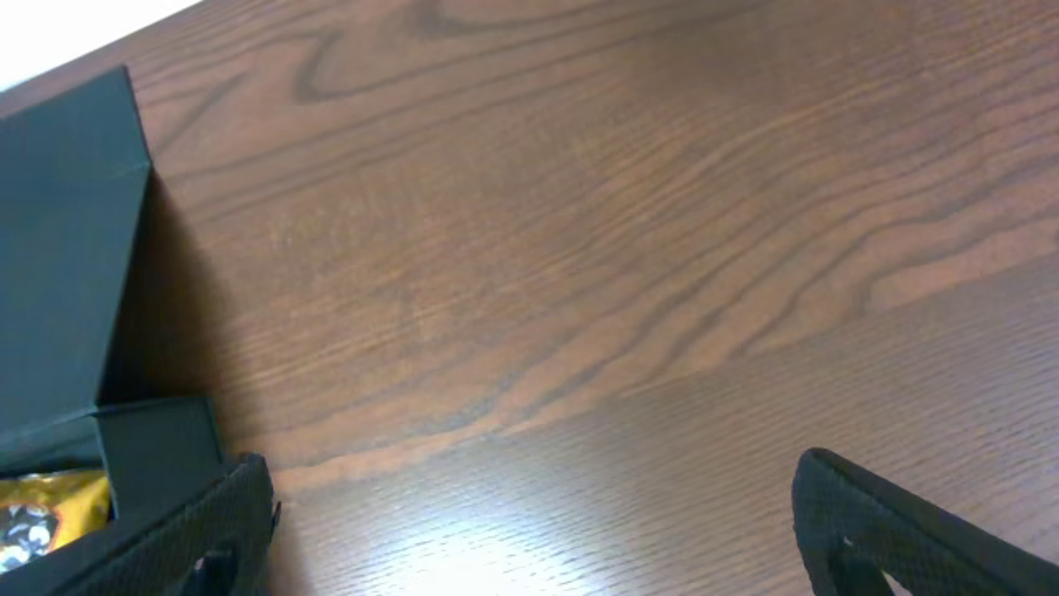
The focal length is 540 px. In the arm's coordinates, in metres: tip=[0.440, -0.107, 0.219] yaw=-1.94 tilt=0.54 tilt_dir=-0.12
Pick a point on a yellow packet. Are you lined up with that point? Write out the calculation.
Yellow packet: at (53, 504)
Going straight down, the gripper lands at: (581, 391)
Offset right in the picture ≈ -0.328 m
Offset up in the picture ≈ -0.075 m
Picture right, in the arm's axes = (cos(yaw), sin(yaw)) = (cos(-1.94), sin(-1.94)) = (-0.361, -0.933)
Picture up, in the arm's axes = (-sin(yaw), cos(yaw)) = (0.933, -0.361)
Move = offset right * picture right + offset up * picture up = -0.328 * (-0.361, -0.933) + (-0.075) * (0.933, -0.361) = (0.048, 0.333) m
Goal = tip + move = (0.440, -0.107) + (0.048, 0.333) = (0.488, 0.226) m
Distance to move = sqrt(0.048^2 + 0.333^2) = 0.336 m
Lined up (within 0.02 m)? 0.336 >= 0.02, so no
